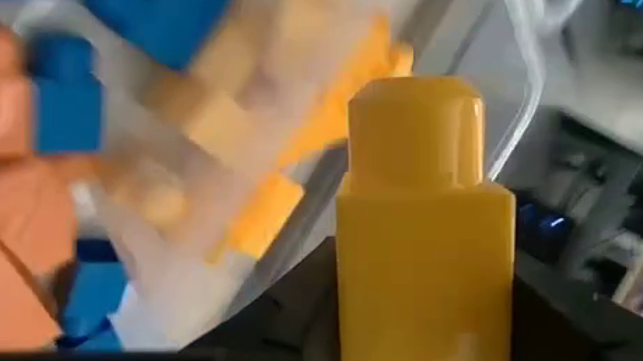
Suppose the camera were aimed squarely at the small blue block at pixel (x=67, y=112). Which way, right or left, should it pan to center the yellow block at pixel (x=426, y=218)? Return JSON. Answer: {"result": "right"}
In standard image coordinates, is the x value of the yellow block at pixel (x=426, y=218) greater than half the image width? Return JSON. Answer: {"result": "yes"}
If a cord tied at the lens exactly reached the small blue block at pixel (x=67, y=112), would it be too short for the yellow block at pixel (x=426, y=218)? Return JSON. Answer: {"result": "no"}
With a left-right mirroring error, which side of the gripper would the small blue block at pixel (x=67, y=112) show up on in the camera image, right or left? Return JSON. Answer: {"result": "right"}
